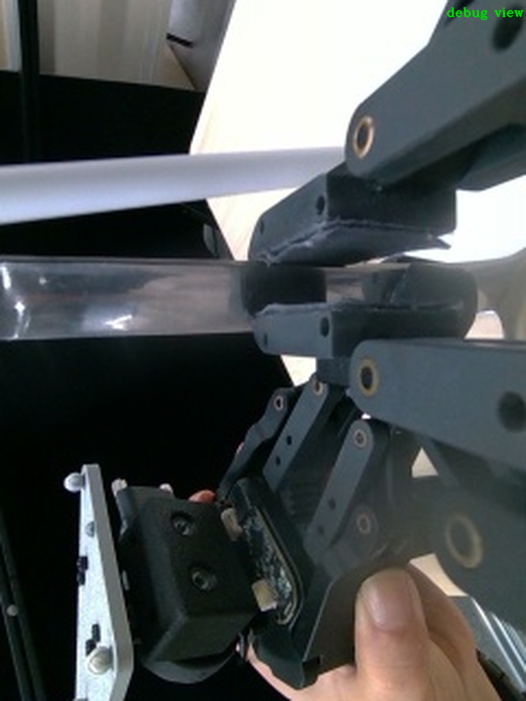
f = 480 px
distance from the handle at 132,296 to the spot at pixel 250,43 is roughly 48.7 centimeters
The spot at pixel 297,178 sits 22.1 centimeters from the camera.
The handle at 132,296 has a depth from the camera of 9.7 centimeters.
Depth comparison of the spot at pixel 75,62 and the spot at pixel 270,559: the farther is the spot at pixel 75,62.
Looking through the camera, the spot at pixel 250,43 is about 47.5 centimeters away.
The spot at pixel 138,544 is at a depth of 16.3 centimeters.
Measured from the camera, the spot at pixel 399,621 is 14.1 centimeters away.
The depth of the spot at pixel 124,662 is 13.2 centimeters.
